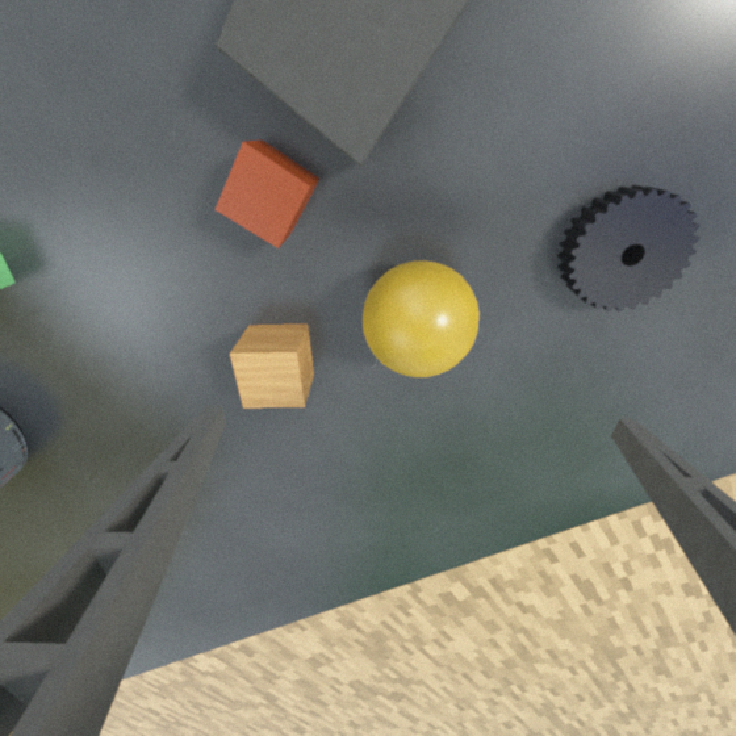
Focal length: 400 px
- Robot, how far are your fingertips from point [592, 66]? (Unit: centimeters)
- That's about 17.3 centimeters.
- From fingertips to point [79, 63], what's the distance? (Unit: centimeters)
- Looks like 21.2 centimeters.
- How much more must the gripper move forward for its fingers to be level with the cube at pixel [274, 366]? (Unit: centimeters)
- Approximately 9.1 centimeters.
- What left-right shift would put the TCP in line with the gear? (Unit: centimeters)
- Probably 11.6 centimeters right.
